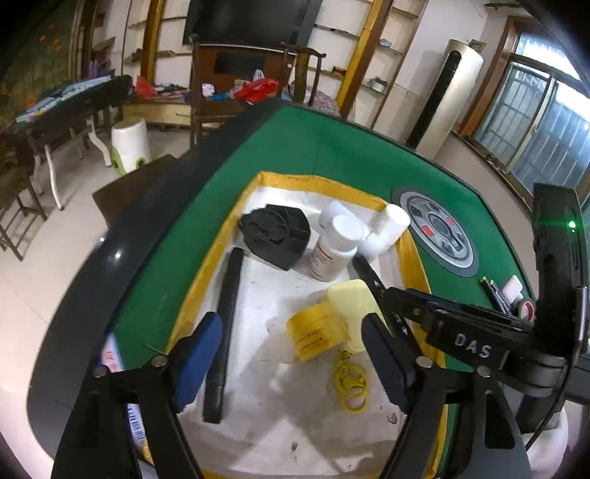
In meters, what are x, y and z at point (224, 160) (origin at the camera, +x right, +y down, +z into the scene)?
(-0.102, -0.143, 0.313)

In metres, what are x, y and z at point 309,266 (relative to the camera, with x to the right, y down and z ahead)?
(0.017, 0.012, 0.221)

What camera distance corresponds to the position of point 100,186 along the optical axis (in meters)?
1.189

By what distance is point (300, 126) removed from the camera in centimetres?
49.1

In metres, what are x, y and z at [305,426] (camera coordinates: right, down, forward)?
(0.010, 0.124, 0.131)

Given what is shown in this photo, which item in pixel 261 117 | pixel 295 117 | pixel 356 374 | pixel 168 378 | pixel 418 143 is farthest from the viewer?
pixel 418 143

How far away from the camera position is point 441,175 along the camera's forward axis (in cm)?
61.8

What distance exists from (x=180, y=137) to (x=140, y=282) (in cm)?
216.1

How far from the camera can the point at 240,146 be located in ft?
1.163

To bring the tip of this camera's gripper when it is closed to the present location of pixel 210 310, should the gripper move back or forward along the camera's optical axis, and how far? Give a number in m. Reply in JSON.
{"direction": "forward", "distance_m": 0.030}

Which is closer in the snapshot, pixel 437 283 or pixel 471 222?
pixel 437 283

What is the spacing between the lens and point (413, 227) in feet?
1.103

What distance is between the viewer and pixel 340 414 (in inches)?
5.55

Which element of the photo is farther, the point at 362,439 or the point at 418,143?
the point at 418,143

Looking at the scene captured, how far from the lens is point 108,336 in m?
0.131

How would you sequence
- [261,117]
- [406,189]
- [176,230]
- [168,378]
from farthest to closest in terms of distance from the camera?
[261,117]
[406,189]
[176,230]
[168,378]

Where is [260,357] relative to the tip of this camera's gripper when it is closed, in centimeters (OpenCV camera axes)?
(-2.3, 4.3, 2.7)

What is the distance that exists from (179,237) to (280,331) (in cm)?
13.4

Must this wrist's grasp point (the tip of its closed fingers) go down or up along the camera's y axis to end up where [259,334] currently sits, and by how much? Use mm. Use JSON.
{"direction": "down", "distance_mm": 28}

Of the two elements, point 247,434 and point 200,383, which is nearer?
point 200,383

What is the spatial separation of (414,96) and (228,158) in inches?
95.88

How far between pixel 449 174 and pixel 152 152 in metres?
2.068

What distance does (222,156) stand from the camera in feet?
1.043

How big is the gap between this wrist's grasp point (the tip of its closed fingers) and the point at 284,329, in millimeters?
54

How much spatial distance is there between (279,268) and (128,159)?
1704 millimetres

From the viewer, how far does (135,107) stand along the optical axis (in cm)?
158.0

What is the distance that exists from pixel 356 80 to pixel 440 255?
213.2 centimetres
